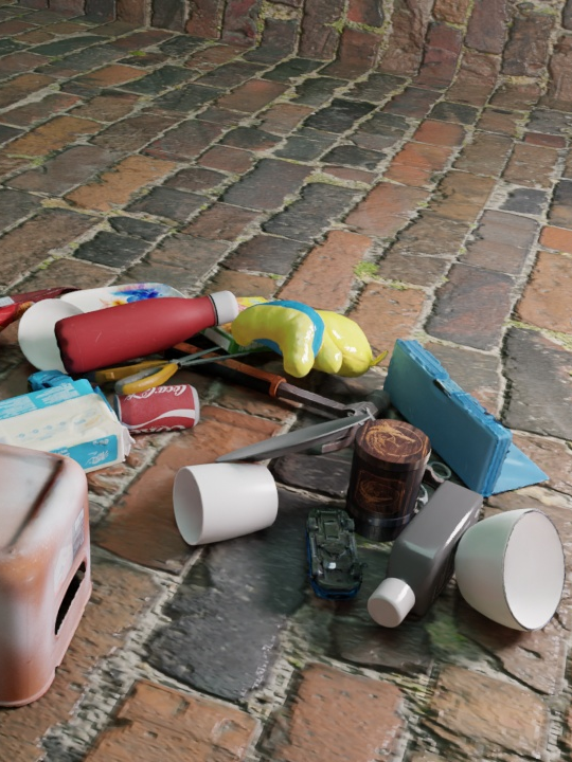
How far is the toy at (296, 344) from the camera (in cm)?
125.4
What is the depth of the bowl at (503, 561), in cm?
95.0
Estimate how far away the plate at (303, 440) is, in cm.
107.6
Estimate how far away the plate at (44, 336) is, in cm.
128.1
